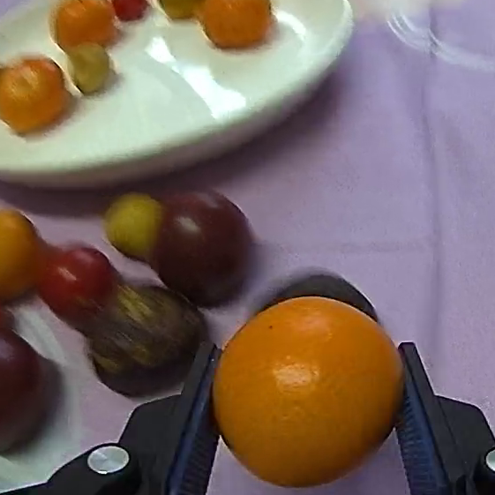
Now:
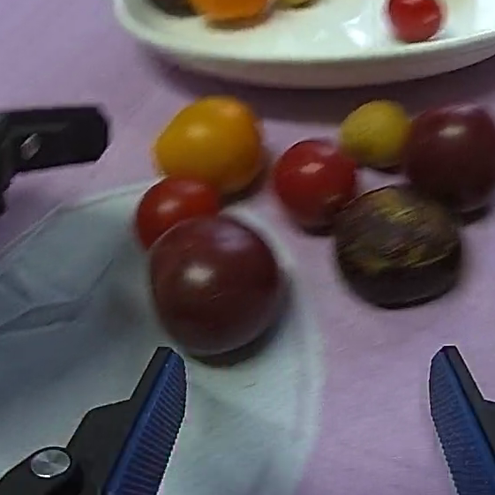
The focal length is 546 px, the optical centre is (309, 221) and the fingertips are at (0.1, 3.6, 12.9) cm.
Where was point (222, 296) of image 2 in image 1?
out of view
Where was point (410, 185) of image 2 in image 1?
[156, 281]
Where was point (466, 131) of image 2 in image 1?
[202, 225]
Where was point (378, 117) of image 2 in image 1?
[134, 213]
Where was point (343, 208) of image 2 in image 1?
[99, 310]
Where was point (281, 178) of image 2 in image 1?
[48, 285]
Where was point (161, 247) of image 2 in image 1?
out of view
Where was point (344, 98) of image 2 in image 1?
[127, 189]
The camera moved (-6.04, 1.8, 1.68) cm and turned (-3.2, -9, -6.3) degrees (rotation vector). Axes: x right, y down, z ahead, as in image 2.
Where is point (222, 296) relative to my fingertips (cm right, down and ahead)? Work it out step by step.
Same point in image 1: out of view, so can't triangulate
Depth by eye ≈ 14.6 cm
Right of the camera = (x - centre x) · depth / focal length = (222 - 309) · 14.6 / 546 = -2.3 cm
Down from the camera = (y - centre y) · depth / focal length = (296 - 221) · 14.6 / 546 = 2.0 cm
Offset = (right, down, depth) - fingertips = (-2.3, 2.0, 14.6) - (0.1, 3.6, 12.9) = (-2.4, -1.6, 1.7) cm
Is that point where the fingertips would close? no
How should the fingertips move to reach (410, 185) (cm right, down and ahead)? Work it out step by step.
Same point in image 1: (156, 281)
Lens distortion: small
With the camera's turn undone = (156, 281) rotated by (3.2, 9, 6.3) degrees = (242, 237)
Parallax in x = 242 - 410 = -168 px
Pixels from centre = 242 - 309 = -67 px
Depth = (focal length · move right - pixels from centre · move ahead) / parallax = (546 · (-6.04) - (-67) · 1.68) / (-168) = (-3297.84 - (-112.56)) / (-168) = -3185.28 / (-168) = 19.0 cm
Right of the camera = (x - centre x) · depth / focal length = (410 - 309) · 19.0 / 546 = 3.5 cm
Down from the camera = (y - centre y) · depth / focal length = (185 - 221) · 19.0 / 546 = -1.3 cm
Offset = (right, down, depth) - fingertips = (3.5, -1.3, 19.0) - (0.1, 3.6, 12.9) = (3.4, -4.9, 6.1) cm
Is that point where the fingertips would close? no
